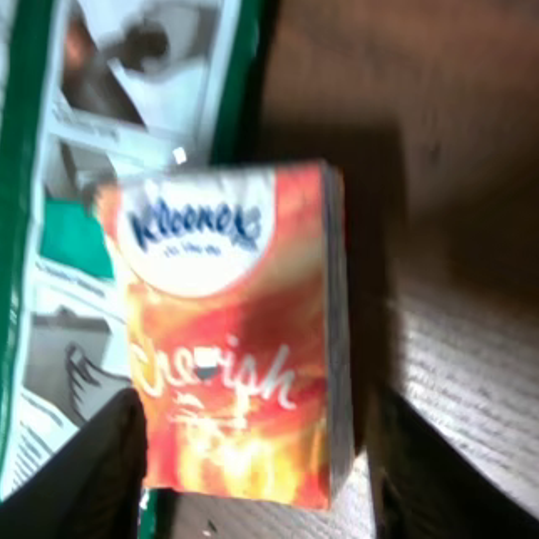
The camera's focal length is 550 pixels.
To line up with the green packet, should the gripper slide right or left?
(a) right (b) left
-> (b) left
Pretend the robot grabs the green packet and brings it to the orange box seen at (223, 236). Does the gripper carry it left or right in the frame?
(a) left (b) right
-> (b) right
